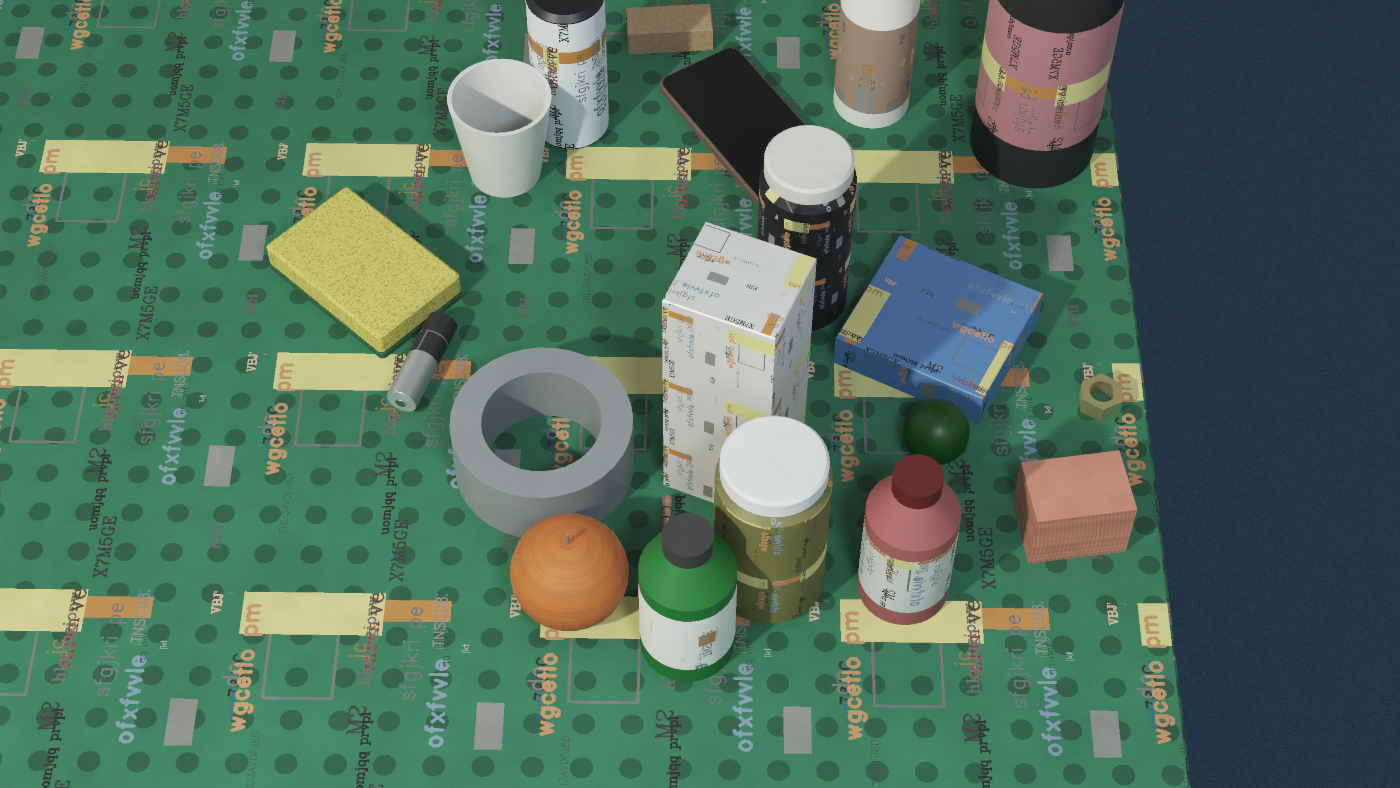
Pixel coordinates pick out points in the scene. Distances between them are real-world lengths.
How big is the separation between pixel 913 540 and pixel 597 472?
20.8cm

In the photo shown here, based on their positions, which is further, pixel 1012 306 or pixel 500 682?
pixel 1012 306

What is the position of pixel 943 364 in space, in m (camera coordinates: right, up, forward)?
(0.158, 0.019, 1.593)

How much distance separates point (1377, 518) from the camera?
248.2 cm

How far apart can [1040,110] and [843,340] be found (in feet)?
0.699

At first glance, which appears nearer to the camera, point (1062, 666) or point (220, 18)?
point (1062, 666)

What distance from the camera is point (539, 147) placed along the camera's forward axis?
1682 millimetres

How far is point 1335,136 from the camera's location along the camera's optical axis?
278.2 cm

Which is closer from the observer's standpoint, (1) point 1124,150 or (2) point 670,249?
(2) point 670,249

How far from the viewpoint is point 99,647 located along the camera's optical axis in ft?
4.922

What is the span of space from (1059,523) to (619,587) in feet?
0.897

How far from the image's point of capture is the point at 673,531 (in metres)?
1.409

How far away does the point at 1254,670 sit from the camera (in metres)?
2.379

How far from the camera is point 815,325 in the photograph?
64.32 inches

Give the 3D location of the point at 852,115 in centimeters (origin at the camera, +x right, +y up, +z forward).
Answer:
(10.9, 19.9, 174.6)

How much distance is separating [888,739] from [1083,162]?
47.4 cm

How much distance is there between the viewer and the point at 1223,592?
2.430 meters
